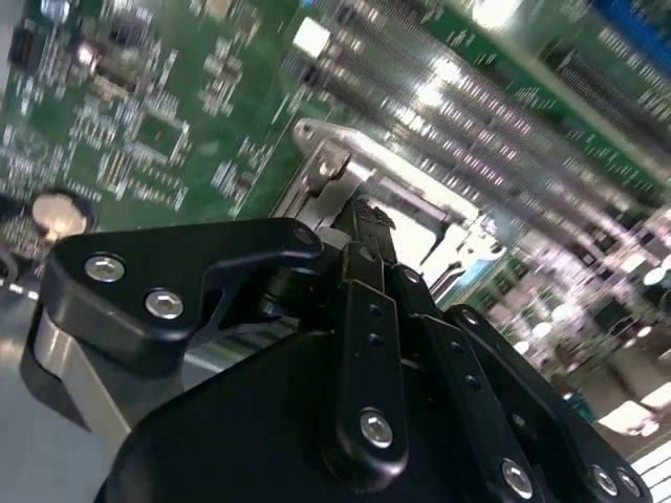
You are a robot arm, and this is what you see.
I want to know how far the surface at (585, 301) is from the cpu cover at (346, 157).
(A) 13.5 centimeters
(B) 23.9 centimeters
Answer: A
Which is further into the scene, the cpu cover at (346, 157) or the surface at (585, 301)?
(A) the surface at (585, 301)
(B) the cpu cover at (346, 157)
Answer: A
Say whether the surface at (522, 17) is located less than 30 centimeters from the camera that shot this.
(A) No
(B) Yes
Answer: B
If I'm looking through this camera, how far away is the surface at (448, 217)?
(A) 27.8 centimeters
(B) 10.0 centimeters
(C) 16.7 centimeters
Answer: C
